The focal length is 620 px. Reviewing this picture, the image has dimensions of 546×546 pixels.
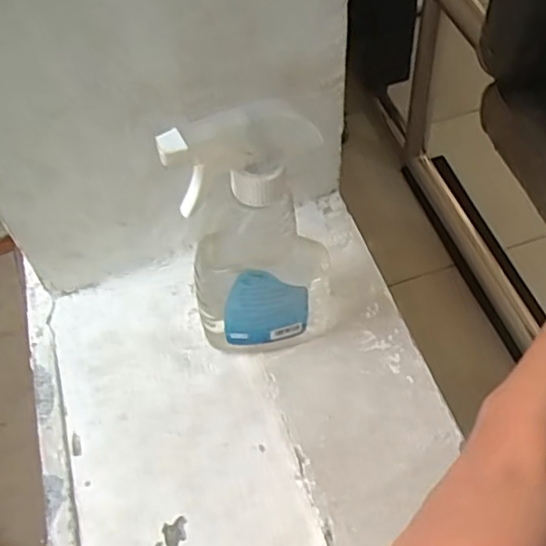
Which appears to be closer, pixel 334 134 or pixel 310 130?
pixel 310 130

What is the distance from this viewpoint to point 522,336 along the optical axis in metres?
1.174

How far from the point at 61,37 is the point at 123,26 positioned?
0.123 feet

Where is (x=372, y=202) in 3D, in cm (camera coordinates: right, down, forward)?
(21.3, -15.1, 132.4)

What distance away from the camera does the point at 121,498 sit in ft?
1.437

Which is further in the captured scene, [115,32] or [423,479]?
[423,479]

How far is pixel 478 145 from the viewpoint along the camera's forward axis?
1.559m

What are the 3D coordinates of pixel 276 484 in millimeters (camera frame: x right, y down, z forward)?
(3, 146, 431)

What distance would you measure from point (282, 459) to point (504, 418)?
0.202 metres

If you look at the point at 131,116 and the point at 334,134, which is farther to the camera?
the point at 334,134

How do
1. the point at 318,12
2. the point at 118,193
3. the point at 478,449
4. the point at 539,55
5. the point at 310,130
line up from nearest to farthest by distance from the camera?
1. the point at 478,449
2. the point at 310,130
3. the point at 318,12
4. the point at 118,193
5. the point at 539,55

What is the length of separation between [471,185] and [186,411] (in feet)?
4.281

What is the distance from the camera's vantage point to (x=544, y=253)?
1.288m

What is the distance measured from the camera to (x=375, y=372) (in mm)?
476

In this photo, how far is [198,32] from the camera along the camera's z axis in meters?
0.403

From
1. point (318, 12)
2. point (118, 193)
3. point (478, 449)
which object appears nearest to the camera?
point (478, 449)

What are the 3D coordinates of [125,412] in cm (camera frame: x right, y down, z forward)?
(-11.1, 10.5, 47.2)

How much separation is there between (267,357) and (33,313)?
8.04 inches

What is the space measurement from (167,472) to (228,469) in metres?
0.043

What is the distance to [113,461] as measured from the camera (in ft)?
1.483

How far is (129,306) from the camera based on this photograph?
523mm

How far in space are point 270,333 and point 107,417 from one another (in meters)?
0.138

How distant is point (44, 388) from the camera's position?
1.605 feet
